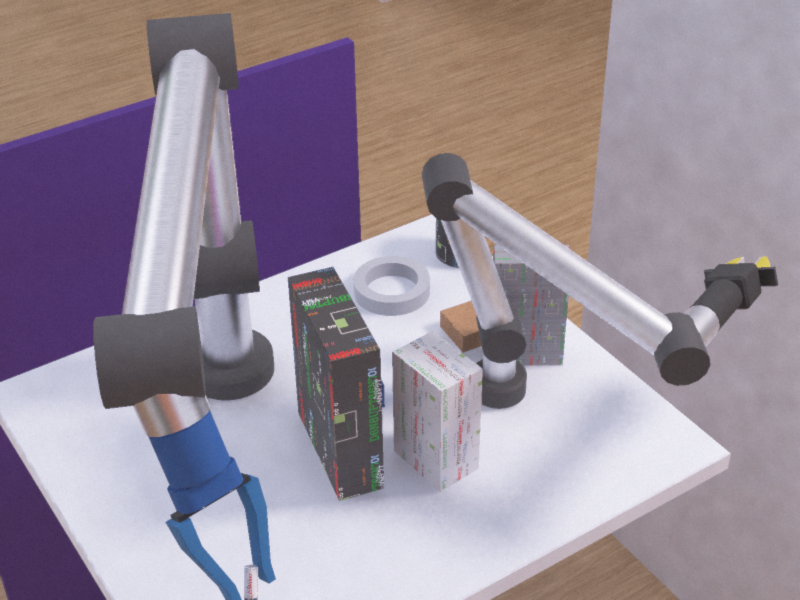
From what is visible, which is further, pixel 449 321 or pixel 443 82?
pixel 443 82

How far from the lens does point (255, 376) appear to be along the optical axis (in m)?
1.71

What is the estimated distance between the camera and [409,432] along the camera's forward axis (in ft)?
5.22

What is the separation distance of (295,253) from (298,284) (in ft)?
2.44

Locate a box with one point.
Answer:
(436, 409)

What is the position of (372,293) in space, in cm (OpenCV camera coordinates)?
(-3.9, -0.9, 185.7)

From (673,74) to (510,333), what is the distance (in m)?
0.59

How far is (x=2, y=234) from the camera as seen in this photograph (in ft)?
6.36

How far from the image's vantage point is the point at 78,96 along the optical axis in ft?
13.17

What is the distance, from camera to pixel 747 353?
2.07m

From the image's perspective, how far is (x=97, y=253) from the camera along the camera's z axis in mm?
2053

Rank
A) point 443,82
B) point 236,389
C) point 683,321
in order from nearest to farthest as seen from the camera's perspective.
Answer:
point 683,321 < point 236,389 < point 443,82

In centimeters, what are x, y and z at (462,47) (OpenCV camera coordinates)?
(20.0, -80.9, 423.6)

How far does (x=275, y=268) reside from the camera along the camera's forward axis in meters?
2.28

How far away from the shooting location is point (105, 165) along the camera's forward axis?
1.98m

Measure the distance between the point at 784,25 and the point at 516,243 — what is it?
0.56 metres

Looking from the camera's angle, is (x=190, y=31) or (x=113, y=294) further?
(x=113, y=294)

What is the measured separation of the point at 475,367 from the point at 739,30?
67.1cm
